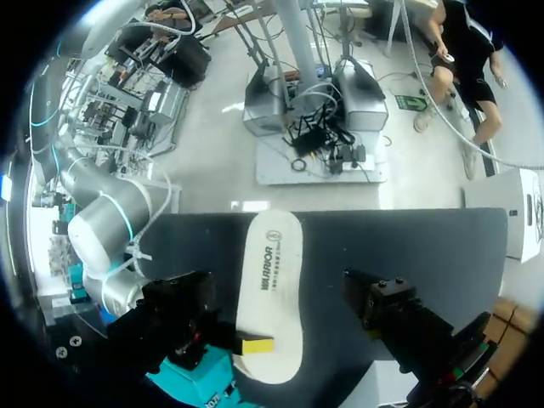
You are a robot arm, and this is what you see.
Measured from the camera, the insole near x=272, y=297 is 19 cm away.
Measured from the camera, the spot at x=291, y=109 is 81 cm away.
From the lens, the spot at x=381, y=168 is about 87 cm away.
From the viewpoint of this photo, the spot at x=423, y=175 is 84 cm away.
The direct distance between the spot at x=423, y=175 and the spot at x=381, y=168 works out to 34 cm.
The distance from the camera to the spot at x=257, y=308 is 19 cm.
